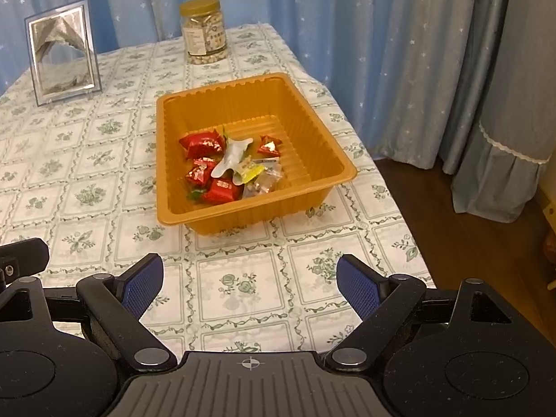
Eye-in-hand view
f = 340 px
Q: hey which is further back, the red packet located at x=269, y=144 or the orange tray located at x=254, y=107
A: The orange tray is farther.
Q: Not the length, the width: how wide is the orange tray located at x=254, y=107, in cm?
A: My estimate is 21.5 centimetres.
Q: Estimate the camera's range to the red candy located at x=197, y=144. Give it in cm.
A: I'd estimate 46.9 centimetres.
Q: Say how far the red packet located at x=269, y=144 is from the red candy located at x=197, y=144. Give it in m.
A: Close to 0.102 metres.
